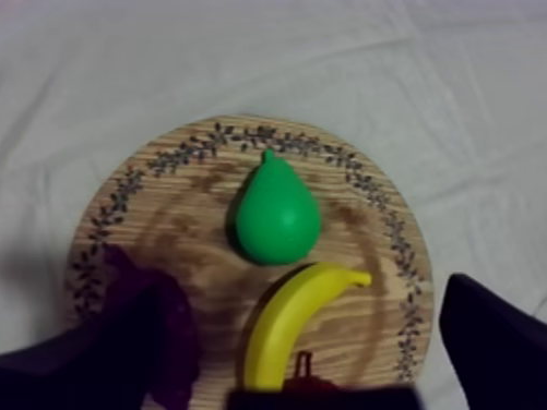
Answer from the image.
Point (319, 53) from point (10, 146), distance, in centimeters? Around 32.3 cm.
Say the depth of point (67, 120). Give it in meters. Around 0.354 m.
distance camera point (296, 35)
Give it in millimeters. Around 421 mm.
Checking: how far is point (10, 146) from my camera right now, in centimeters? Around 33.7 cm.
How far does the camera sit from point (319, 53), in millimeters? Around 421 mm.
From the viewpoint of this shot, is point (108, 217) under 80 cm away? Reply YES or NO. YES.
